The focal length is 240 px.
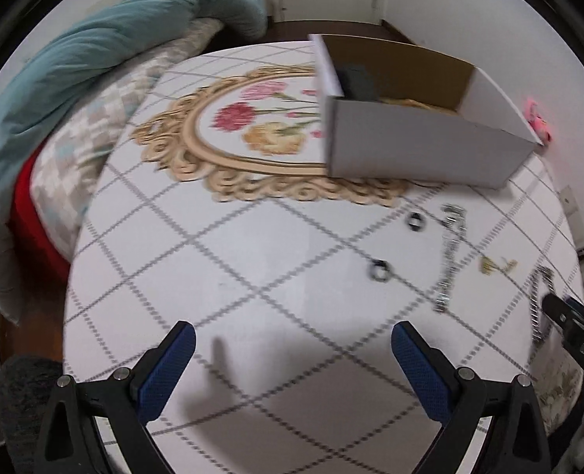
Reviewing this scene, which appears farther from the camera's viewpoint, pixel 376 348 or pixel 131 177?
pixel 131 177

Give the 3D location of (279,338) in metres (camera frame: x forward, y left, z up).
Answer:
(0.132, 0.007, -0.060)

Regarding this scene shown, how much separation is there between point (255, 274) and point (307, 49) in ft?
1.084

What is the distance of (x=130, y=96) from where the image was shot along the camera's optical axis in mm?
266

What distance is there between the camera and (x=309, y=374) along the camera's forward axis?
122 mm

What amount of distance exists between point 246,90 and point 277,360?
0.263m

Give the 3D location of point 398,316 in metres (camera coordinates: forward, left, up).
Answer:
(0.132, -0.066, -0.048)

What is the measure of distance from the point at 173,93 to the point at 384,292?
337 millimetres

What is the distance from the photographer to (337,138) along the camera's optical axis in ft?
0.418

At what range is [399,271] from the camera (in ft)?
0.468

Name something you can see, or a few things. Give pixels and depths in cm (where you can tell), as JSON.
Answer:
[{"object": "patterned pillow", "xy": [91, 144]}, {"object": "teal blanket", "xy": [95, 47]}, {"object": "thin silver chain", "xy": [452, 257]}, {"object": "open white cardboard box", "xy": [419, 152], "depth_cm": 13.1}]

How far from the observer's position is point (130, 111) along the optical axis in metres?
0.266

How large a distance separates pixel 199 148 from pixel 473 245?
0.807 ft

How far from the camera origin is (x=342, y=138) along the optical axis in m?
0.127

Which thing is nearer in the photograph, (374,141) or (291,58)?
(374,141)

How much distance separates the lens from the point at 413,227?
0.154 metres

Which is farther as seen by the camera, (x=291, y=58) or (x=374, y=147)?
(x=291, y=58)

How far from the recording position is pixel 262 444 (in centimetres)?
10.4
